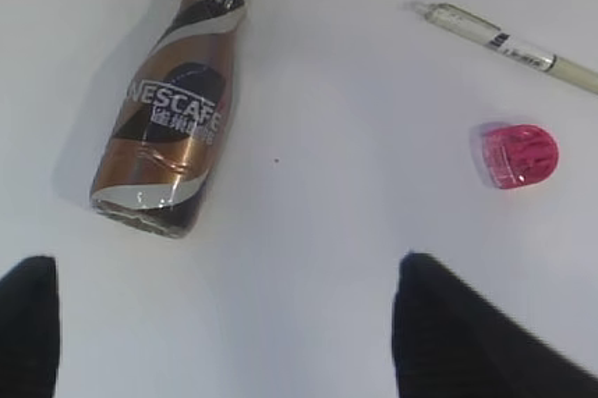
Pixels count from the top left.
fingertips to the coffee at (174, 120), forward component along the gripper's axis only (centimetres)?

About 22.3 centimetres

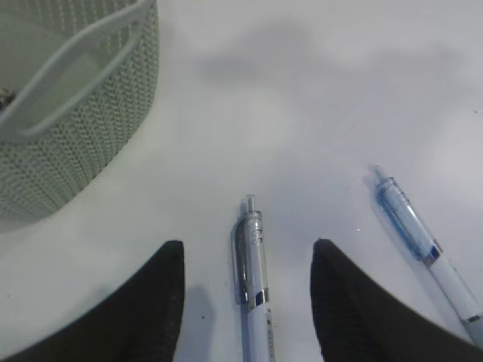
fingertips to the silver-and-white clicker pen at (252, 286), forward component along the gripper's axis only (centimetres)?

About 5.4 centimetres

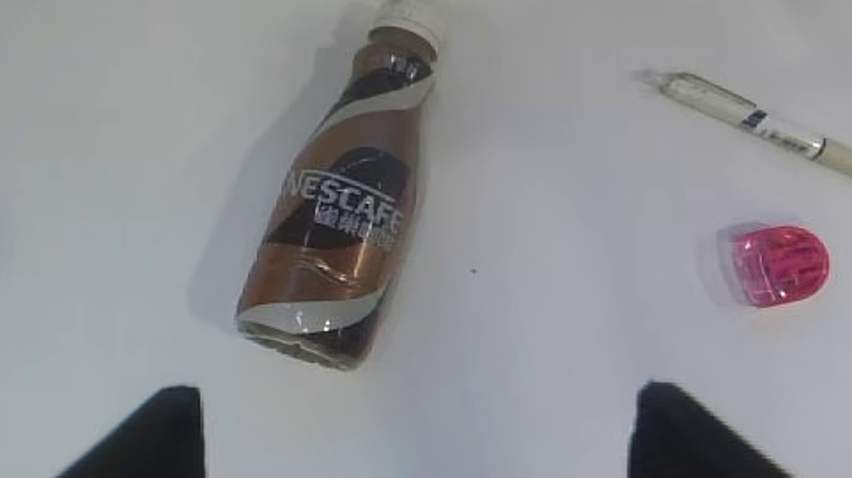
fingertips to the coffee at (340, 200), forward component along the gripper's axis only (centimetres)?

About 22.7 centimetres

